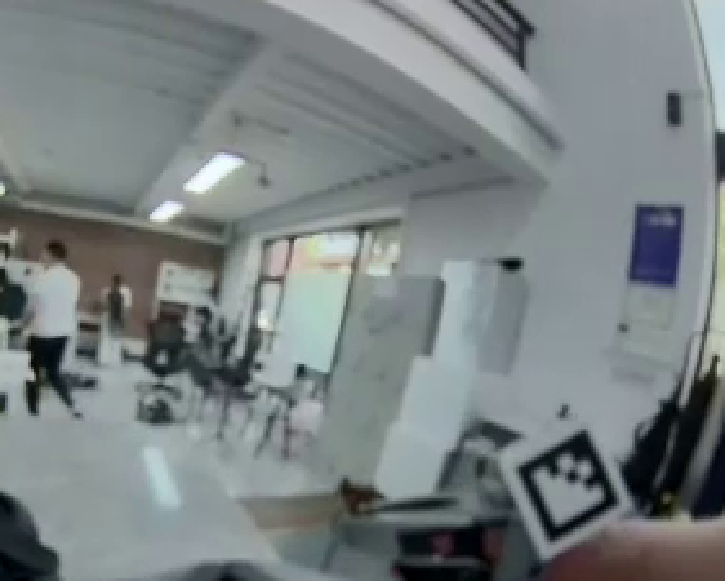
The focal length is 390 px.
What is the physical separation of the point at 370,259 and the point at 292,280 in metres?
1.31

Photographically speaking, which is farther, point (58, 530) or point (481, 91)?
point (481, 91)

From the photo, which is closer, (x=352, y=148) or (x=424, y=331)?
(x=424, y=331)

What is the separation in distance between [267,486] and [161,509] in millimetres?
2383

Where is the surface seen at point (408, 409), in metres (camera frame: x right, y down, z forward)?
(0.339, 0.790, 2.661)

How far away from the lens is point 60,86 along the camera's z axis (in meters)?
2.34

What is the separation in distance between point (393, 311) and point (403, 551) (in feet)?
9.32

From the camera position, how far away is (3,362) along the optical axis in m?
1.68

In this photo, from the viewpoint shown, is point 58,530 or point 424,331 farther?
point 424,331

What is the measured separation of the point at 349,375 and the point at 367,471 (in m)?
0.80

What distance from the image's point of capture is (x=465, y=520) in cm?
22.8

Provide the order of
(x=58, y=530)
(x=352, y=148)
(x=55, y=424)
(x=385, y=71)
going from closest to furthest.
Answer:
(x=58, y=530) → (x=55, y=424) → (x=385, y=71) → (x=352, y=148)

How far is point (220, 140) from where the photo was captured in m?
3.48

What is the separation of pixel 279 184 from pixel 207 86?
205.5 cm

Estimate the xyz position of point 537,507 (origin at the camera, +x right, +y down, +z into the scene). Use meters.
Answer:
(0.109, 0.117, 0.210)

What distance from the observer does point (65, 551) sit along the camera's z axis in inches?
12.63

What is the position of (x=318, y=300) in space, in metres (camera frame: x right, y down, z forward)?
(-0.541, 0.123, 4.988)

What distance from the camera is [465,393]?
2.38m

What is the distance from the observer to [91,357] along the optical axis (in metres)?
5.09

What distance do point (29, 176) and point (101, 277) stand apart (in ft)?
6.11

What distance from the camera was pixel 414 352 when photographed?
111.68 inches

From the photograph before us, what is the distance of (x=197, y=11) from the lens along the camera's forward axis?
146.2 centimetres

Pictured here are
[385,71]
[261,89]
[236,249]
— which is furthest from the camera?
[236,249]
